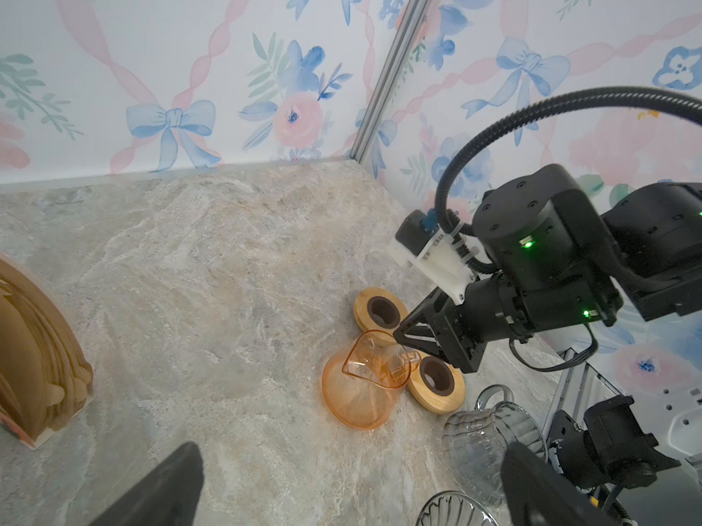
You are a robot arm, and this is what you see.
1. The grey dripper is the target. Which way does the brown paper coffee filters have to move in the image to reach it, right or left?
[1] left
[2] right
[2] right
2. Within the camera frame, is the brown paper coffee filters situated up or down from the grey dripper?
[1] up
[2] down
[1] up
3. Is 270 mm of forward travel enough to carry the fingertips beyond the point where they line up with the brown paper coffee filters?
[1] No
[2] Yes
[2] Yes
